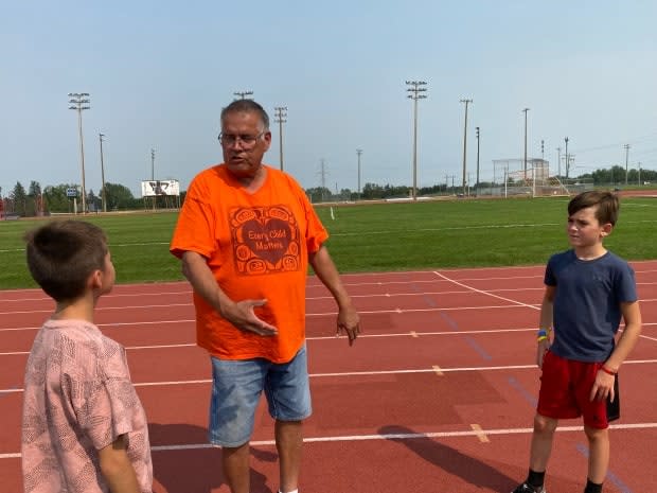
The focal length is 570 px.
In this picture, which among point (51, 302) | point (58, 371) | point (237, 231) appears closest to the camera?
point (58, 371)

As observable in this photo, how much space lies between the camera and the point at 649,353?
5.71 metres

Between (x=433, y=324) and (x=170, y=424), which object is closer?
(x=170, y=424)

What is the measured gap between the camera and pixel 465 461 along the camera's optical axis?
11.7 feet

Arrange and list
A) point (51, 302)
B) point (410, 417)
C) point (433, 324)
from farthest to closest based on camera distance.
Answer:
1. point (51, 302)
2. point (433, 324)
3. point (410, 417)

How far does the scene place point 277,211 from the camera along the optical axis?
2.58m

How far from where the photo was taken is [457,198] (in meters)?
69.3

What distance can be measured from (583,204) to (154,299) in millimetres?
8427

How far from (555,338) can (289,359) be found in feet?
4.54

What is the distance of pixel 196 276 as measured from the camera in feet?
7.80

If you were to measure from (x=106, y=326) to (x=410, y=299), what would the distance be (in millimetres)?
4604

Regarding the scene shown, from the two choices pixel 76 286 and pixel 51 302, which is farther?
pixel 51 302

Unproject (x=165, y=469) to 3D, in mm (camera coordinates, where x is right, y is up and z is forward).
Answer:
(-1035, -1415, 3617)

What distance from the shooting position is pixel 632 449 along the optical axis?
3645 millimetres

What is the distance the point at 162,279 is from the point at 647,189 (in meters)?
74.9

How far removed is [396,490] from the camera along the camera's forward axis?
10.6 ft

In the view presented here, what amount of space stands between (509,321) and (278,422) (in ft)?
16.9

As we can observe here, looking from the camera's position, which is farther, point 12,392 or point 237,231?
point 12,392

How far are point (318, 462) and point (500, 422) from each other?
1.42m

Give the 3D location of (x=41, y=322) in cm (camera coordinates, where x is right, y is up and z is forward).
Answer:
(-421, -112, 834)

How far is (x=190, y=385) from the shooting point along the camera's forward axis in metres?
5.20

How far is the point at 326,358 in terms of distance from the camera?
5.90 meters

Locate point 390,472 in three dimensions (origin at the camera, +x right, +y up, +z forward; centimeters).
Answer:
(38, -137, 346)
